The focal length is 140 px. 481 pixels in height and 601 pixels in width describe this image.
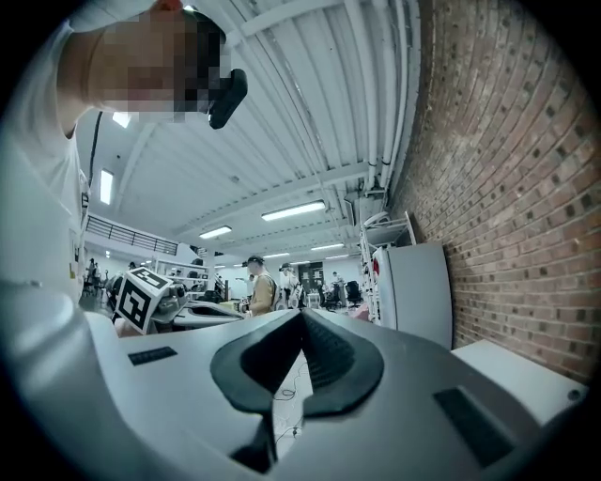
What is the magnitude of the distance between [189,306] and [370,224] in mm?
1918

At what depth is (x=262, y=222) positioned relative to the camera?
3.549 meters

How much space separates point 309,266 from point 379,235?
3.376 m

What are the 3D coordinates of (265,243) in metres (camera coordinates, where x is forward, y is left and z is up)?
(4.344, 1.174, -0.166)

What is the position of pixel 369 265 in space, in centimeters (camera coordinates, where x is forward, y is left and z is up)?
(157.7, -79.3, -32.0)

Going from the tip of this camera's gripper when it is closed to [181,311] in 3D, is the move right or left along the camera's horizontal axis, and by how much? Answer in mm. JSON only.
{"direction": "left", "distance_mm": 180}

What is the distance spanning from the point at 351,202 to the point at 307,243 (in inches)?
89.87

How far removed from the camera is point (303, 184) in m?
2.165

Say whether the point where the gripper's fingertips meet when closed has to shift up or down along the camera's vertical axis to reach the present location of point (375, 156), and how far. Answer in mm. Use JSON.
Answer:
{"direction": "up", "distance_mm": 959}

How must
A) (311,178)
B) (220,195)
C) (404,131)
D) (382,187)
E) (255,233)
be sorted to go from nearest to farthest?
1. (404,131)
2. (382,187)
3. (311,178)
4. (220,195)
5. (255,233)

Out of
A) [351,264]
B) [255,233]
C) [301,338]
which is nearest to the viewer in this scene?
[301,338]

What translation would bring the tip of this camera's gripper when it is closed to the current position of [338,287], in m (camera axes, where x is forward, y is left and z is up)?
(4.826, -1.312, -1.719)

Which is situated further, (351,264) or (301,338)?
(351,264)

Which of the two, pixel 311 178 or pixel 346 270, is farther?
pixel 346 270

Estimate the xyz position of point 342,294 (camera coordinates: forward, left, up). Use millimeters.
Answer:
(5043, -1493, -2119)

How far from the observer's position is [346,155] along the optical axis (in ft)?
5.950

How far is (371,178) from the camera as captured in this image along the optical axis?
5.592 ft

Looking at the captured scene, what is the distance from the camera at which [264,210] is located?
10.023 ft

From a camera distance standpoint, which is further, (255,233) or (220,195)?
(255,233)

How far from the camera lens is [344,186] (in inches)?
97.74

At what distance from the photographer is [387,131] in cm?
105.2

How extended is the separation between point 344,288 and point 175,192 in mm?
5805

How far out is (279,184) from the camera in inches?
92.25

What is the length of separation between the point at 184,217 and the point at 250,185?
218.5 cm

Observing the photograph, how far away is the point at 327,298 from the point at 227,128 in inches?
207.95

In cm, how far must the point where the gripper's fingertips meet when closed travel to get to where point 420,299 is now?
127.7

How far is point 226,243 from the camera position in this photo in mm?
4512
